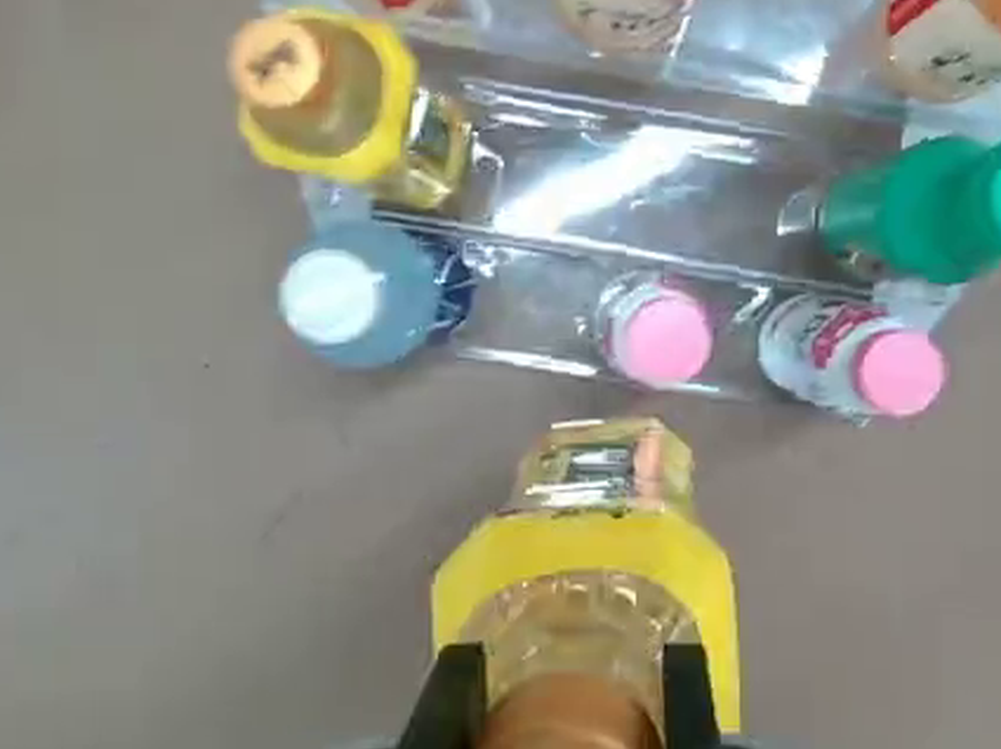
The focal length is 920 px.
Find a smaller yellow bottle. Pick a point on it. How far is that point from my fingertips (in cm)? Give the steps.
Where the fingertips would meet: at (579, 681), depth: about 15.6 cm
Smaller yellow bottle: at (335, 104), depth: about 30.5 cm
Forward = object depth - fingertip depth = 30.5 - 15.6 = 14.9 cm
Right of the fingertips: about -9.0 cm
Down from the fingertips: about -14.1 cm
Total distance = sqrt(forward^2 + right^2 + down^2) = sqrt(14.9^2 + (-9.0)^2 + (-14.1)^2) = 22.4 cm
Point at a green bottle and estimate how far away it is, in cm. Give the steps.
Position in the image: (952, 206)
Opposite edges: (960, 138), (971, 277)
Span in pixels = sqrt((971 - 960)^2 + (277 - 138)^2) = 139 px
True span: about 5.8 cm
Depth = focal length * true span / span in pixels = 920 * 5.8 / 139 = 38.4 cm
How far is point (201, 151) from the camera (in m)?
0.58
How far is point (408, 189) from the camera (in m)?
0.43
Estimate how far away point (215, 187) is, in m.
0.59
